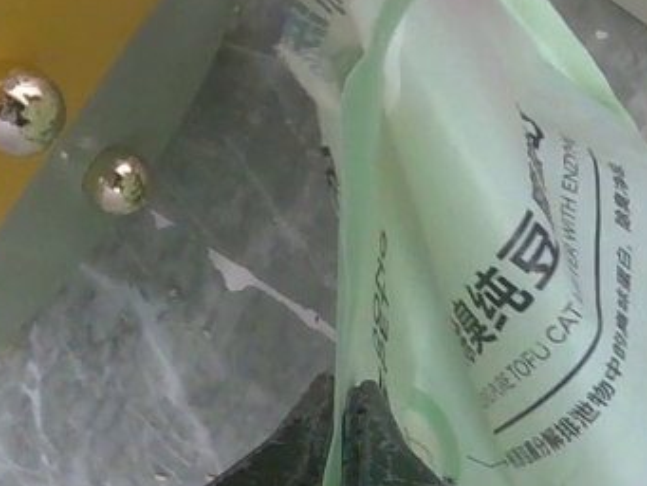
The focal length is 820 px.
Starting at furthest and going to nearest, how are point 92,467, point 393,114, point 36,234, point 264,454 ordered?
point 92,467, point 36,234, point 393,114, point 264,454

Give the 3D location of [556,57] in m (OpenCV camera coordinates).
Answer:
(0.057, -0.045, 0.197)

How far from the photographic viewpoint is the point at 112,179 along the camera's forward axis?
0.278 m

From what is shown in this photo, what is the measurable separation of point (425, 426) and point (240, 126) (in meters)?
0.208

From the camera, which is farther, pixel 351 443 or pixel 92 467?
pixel 92 467

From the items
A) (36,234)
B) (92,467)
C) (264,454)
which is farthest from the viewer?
(92,467)

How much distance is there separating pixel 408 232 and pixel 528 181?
2.5 cm

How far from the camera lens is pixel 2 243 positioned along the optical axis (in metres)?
0.252

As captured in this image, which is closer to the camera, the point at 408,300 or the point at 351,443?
the point at 351,443

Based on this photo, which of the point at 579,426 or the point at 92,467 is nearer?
the point at 579,426

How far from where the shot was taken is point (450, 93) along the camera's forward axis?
0.152 m

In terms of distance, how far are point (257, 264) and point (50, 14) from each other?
0.146 metres

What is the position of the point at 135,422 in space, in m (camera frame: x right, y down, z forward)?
(-0.075, 0.072, 0.330)

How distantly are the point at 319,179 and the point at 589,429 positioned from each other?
0.199 meters

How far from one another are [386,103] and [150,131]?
0.553 feet

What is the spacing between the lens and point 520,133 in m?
0.162

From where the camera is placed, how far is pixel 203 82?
0.348 meters

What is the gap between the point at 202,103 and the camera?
34.7 cm

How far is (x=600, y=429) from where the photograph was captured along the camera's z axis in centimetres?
15.6

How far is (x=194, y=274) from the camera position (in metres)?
0.336

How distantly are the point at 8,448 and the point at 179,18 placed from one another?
18.6 centimetres

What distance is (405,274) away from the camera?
0.156 m

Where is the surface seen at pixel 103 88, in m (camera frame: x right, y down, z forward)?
(-0.065, -0.045, 0.252)
